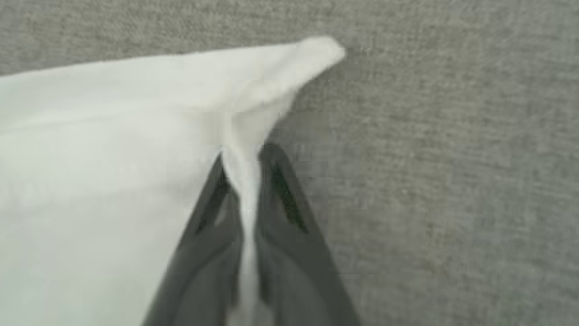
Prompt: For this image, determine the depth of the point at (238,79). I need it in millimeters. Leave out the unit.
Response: 101

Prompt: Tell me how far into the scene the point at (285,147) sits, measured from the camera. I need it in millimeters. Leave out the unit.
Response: 99

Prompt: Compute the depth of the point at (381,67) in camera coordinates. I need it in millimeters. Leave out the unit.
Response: 99

